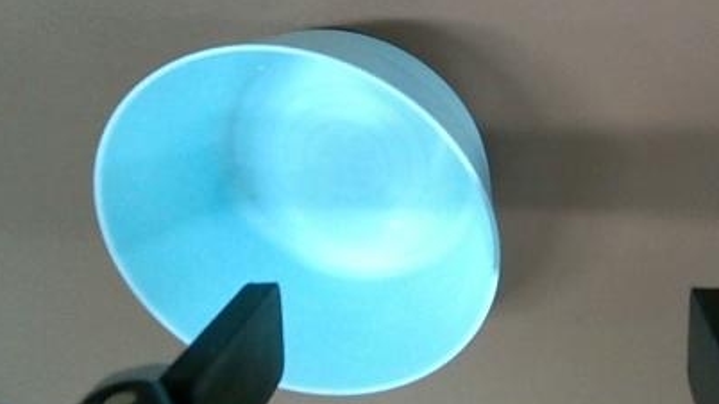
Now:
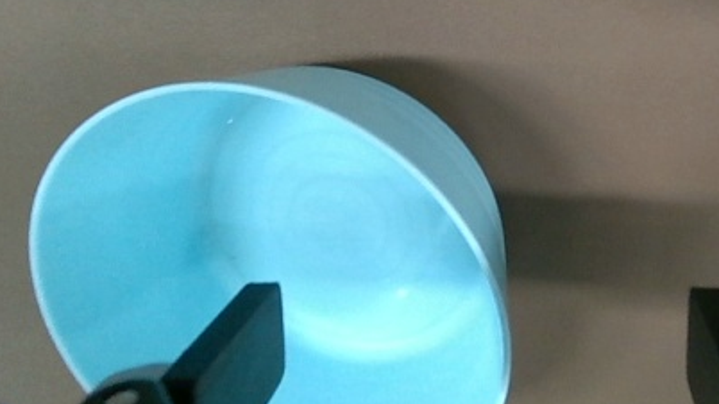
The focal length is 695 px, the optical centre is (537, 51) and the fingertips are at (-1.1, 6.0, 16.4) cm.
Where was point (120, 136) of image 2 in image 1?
[164, 94]
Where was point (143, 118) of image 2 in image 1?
[184, 78]
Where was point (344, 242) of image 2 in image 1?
[351, 177]
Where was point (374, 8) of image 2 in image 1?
out of view
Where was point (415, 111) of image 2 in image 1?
[415, 64]
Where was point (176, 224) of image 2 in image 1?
[206, 167]
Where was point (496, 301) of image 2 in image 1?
[487, 222]
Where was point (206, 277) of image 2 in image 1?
[231, 213]
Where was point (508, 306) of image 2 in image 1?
[498, 225]
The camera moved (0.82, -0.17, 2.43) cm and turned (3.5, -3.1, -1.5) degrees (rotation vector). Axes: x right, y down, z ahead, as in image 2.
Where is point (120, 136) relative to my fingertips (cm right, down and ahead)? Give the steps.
Match in image 1: (164, 94)
Lens distortion: small
Corrected for the turn = (164, 94) rotated by (-3.5, 3.1, 1.5) degrees = (208, 126)
Shift in x = 208 - 120 = 88 px
Pixels from centre = 208 - 537 = -329 px
Depth = (focal length · move right - pixels from centre · move ahead) / shift = (695 · 0.82 - (-329) · 2.43) / 88 = (569.9 - (-799.47)) / 88 = 1369.37 / 88 = 15.6 cm
Right of the camera = (x - centre x) · depth / focal length = (120 - 537) · 15.6 / 695 = -9.4 cm
Down from the camera = (y - centre y) · depth / focal length = (136 - 51) · 15.6 / 695 = 1.9 cm
From the fingertips = (right, down, depth) - fingertips = (-9.4, 1.9, 15.6) - (-1.1, 6.0, 16.4) = (-8.3, -4.1, -0.8) cm
Between the fingers? no
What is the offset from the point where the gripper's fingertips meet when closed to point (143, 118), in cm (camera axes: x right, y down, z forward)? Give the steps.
Match in image 1: (184, 78)
Lens distortion: small
Corrected for the turn = (184, 78) rotated by (-3.5, 3.1, 1.5) degrees = (228, 111)
Shift in x = 228 - 143 = 85 px
Pixels from centre = 228 - 537 = -309 px
Depth = (focal length · move right - pixels from centre · move ahead) / shift = (695 · 0.82 - (-309) · 2.43) / 85 = (569.9 - (-750.87)) / 85 = 1320.77 / 85 = 15.5 cm
Right of the camera = (x - centre x) · depth / focal length = (143 - 537) · 15.5 / 695 = -8.8 cm
Down from the camera = (y - centre y) · depth / focal length = (118 - 51) · 15.5 / 695 = 1.5 cm
From the fingertips = (right, down, depth) - fingertips = (-8.8, 1.5, 15.5) - (-1.1, 6.0, 16.4) = (-7.7, -4.5, -0.9) cm
Between the fingers? no
